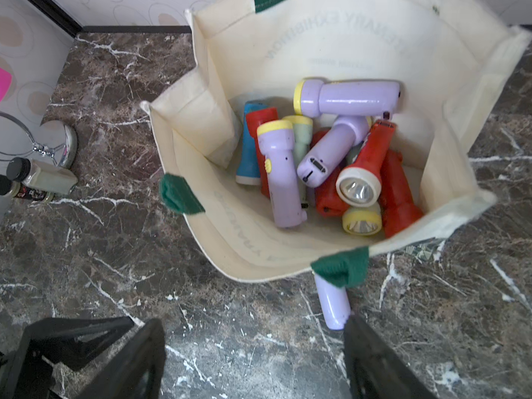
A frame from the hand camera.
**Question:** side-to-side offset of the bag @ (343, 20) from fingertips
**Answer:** My estimate is 8.8 cm to the right.

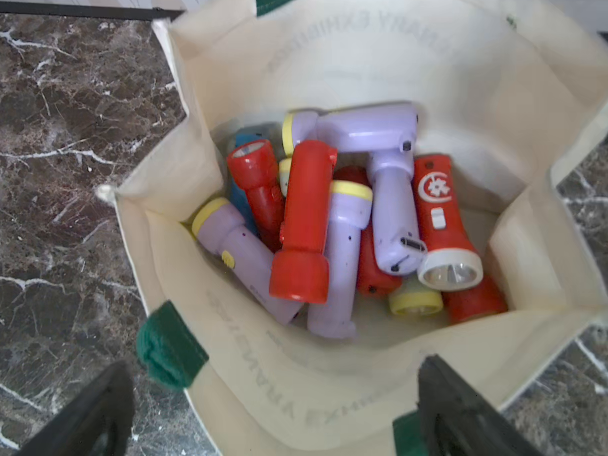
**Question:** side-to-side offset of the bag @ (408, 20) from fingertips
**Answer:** My estimate is 9.5 cm to the right.

